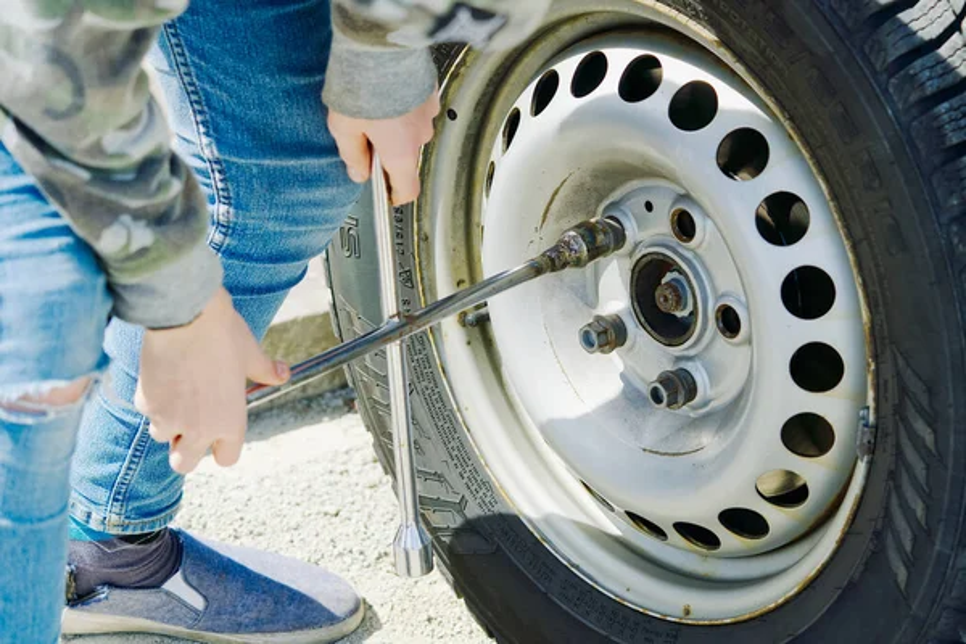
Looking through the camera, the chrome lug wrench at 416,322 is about 123 centimeters away.
